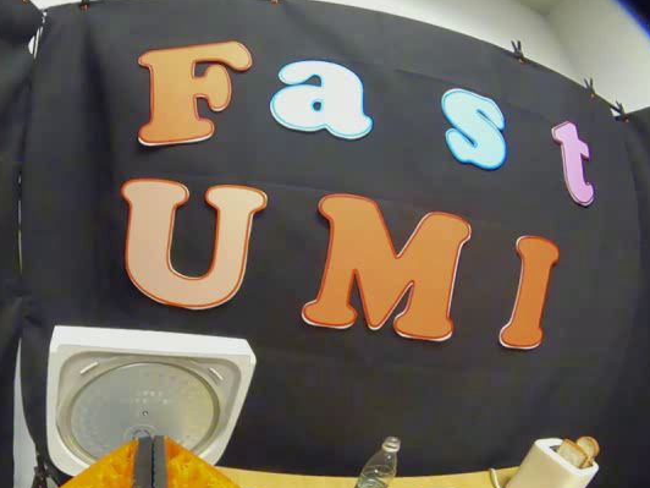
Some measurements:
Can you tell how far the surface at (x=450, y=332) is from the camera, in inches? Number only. 35.4
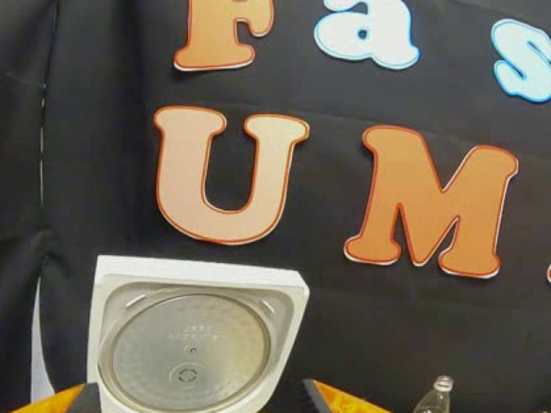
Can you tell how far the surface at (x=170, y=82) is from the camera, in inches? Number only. 34.8
